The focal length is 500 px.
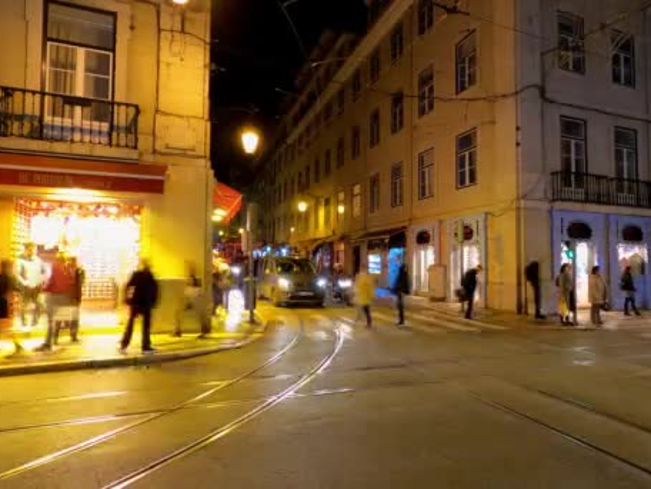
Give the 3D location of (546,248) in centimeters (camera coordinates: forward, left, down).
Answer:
(1711, -788, 13)

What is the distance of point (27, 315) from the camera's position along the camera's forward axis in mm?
12717

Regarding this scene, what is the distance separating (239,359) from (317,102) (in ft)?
109

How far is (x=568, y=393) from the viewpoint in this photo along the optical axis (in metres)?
6.40

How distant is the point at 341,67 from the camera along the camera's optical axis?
34.4m

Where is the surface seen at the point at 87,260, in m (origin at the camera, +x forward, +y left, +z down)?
(13.39, 6.11, 0.43)

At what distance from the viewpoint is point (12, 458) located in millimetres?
4628

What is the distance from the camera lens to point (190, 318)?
39.6ft

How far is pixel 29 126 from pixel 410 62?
1829cm

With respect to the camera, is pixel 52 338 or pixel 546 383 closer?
pixel 546 383

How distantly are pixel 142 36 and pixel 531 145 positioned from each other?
12919 mm

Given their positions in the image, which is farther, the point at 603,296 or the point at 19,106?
the point at 603,296

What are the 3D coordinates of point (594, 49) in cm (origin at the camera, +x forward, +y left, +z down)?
(1872, -1060, -768)

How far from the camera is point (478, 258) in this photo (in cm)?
1909

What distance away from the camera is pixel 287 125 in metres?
49.4

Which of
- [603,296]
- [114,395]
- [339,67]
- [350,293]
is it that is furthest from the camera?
[339,67]

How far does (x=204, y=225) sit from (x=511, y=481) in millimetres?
10126

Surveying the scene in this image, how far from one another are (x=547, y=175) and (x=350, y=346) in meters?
11.3

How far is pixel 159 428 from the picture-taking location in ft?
17.6

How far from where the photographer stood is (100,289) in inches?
547

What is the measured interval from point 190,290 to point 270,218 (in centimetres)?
4382

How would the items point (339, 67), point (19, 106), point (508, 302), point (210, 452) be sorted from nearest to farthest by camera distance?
1. point (210, 452)
2. point (19, 106)
3. point (508, 302)
4. point (339, 67)

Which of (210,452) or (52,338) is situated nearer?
(210,452)
